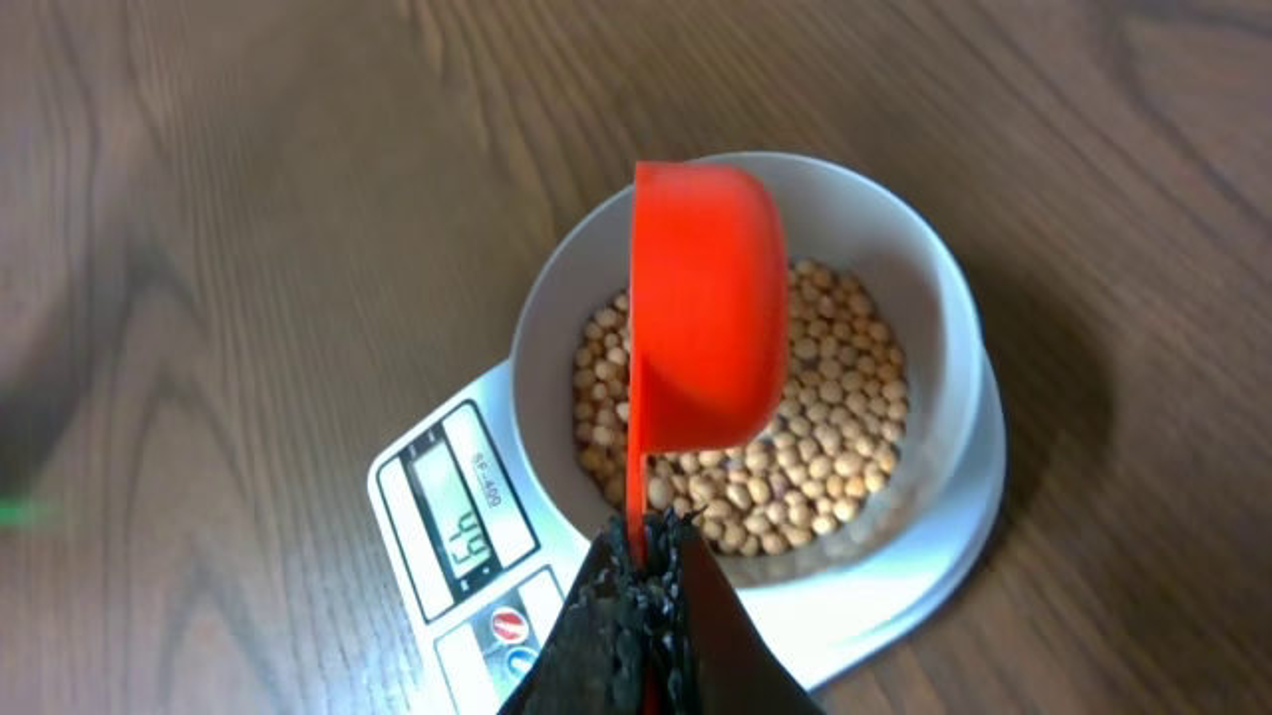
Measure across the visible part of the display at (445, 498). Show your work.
Physical size ≈ 5.0 cm
Edges: (427, 452), (473, 568)
Apparent size = √((473 - 427)² + (568 - 452)²) = 125 px
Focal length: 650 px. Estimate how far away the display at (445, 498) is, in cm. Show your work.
Depth = focal length × physical size / apparent size = 650 × 5.0 / 125 = 26.0 cm
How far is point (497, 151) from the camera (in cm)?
33.0
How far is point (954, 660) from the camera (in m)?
0.197
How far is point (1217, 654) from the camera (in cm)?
18.0
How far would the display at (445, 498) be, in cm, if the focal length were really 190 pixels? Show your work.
Depth = focal length × physical size / apparent size = 190 × 5.0 / 125 = 7.6 cm
